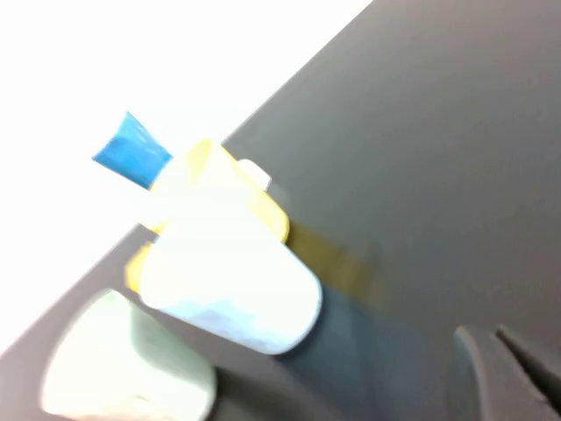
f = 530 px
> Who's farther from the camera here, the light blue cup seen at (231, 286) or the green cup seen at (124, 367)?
The green cup.
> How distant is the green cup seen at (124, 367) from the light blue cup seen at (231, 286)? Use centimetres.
8.7 cm.
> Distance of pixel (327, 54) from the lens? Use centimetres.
46.5 cm.
